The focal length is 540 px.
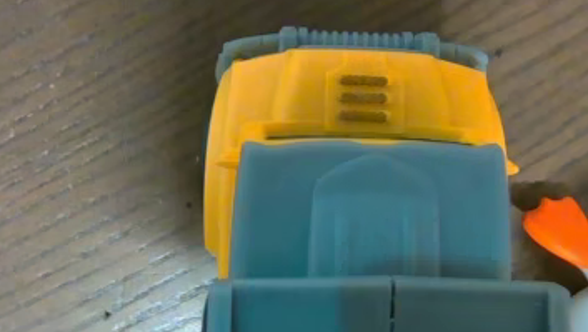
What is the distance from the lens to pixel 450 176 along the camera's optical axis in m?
0.08

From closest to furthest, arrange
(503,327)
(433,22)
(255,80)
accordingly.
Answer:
(503,327) → (255,80) → (433,22)

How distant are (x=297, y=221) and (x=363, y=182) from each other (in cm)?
1.1

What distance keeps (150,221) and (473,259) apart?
9.1 cm

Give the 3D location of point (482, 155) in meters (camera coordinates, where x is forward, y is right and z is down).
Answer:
(0.077, 0.028, -0.001)

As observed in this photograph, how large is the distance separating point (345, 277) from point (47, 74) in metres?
0.10

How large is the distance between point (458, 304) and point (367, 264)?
0.01 m

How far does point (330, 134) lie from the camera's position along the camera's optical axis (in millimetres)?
87

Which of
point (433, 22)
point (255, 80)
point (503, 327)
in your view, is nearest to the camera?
point (503, 327)

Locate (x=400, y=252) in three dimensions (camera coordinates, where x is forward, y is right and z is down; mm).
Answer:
(72, 15, 12)

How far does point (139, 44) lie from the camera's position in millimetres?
137

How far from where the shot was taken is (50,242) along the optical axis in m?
0.14

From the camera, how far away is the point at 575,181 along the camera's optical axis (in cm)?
13.7

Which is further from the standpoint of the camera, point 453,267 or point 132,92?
point 132,92

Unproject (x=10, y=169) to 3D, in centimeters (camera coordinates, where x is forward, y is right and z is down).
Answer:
(14.0, -7.1, 0.1)

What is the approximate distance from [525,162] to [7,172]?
5.20 inches

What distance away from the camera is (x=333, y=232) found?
74 millimetres

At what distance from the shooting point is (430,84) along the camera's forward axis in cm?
8.9

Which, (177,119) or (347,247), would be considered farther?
(177,119)

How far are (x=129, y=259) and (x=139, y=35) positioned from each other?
0.06m

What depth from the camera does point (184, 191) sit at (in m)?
0.14

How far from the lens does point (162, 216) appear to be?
0.461ft

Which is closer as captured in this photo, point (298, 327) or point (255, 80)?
point (298, 327)
